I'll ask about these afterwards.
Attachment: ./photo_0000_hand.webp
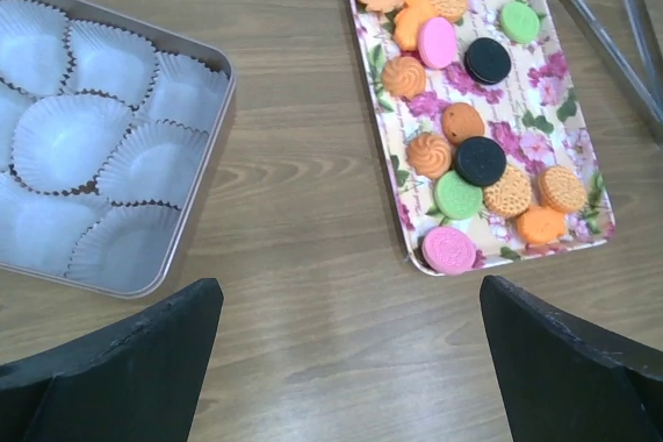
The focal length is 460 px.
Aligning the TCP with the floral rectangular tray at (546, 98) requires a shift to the right.
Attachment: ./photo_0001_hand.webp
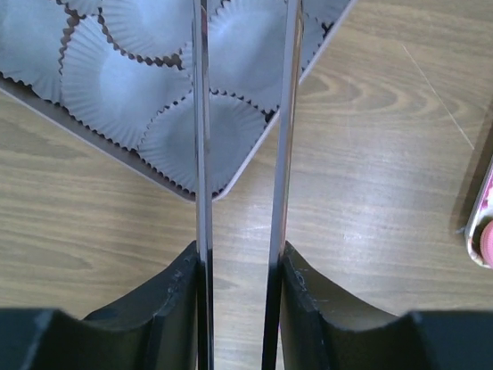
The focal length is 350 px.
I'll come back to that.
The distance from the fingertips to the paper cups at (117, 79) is 140 mm.
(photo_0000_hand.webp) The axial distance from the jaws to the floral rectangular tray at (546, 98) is 313 mm.
